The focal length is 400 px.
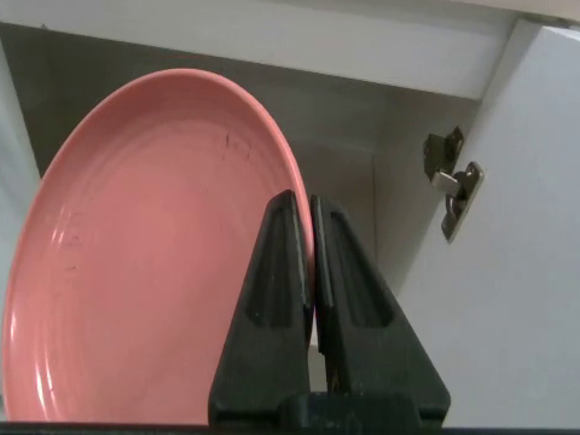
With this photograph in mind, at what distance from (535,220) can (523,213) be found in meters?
0.011

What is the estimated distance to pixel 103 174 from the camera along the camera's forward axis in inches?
7.06

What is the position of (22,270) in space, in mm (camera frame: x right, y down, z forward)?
(-127, 25, 182)

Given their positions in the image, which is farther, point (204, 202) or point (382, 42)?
point (382, 42)

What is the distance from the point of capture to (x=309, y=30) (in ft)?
0.838

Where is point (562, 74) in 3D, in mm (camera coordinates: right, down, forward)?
(142, -75, 210)

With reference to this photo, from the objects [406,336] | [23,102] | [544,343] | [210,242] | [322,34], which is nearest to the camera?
[406,336]

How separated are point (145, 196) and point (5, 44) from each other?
25.7 cm

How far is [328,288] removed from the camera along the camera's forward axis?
0.287ft

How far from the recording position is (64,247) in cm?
18.6

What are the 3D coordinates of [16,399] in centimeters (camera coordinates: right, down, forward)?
(-11.9, 7.9, 16.7)

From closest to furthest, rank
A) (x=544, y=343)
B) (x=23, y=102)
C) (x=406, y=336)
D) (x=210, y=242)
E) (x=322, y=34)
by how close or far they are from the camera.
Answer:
(x=406, y=336)
(x=210, y=242)
(x=544, y=343)
(x=322, y=34)
(x=23, y=102)

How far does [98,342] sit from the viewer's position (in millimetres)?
171

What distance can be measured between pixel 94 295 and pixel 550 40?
27.3cm

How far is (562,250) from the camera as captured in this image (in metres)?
0.197

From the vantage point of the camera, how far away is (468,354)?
0.889ft

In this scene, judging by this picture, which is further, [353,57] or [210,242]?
[353,57]

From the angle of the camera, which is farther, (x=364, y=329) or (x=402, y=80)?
(x=402, y=80)

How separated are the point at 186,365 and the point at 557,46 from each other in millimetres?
245

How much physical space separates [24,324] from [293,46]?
0.223 m

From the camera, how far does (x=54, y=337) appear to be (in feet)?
0.585

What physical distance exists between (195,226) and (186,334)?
41mm

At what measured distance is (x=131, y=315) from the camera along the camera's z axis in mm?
165
